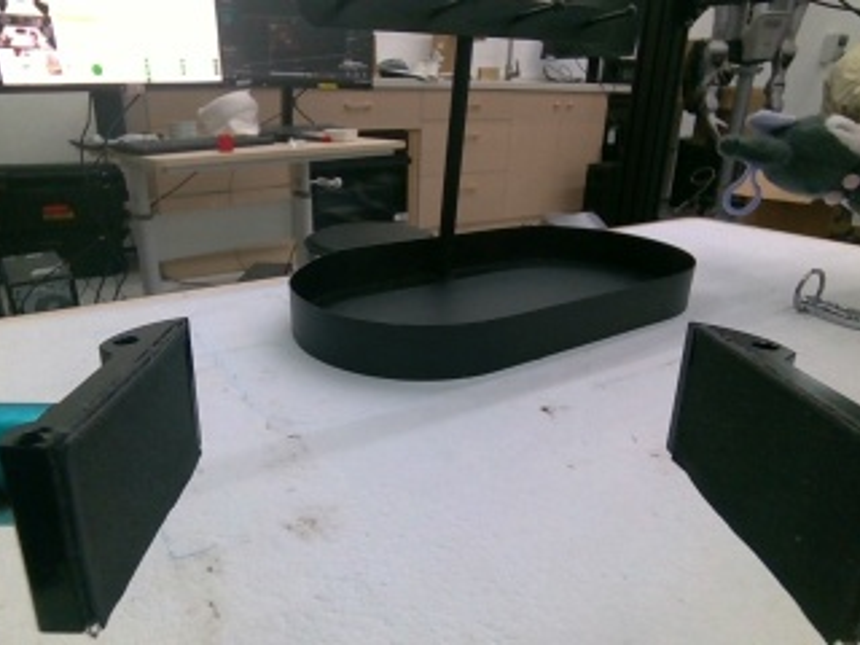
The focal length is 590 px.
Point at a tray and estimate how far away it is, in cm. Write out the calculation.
Location: (460, 305)
Endpoints: (294, 327), (691, 275)
Size in pixels = sqrt((691 - 294)**2 + (327 - 275)**2) = 400 px
True size ~ 26.1 cm
Distance from the camera = focal length * true size / size in pixels = 590 * 26.1 / 400 = 38.5 cm
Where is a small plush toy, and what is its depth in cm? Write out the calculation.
Location: (818, 154)
Endpoints: (820, 116), (825, 199)
Size in pixels = sqrt((825 - 820)**2 + (199 - 116)**2) = 83 px
True size ~ 5.9 cm
Distance from the camera = focal length * true size / size in pixels = 590 * 5.9 / 83 = 41.9 cm
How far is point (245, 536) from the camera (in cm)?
19.6
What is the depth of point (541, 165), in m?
2.699
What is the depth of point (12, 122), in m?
2.408
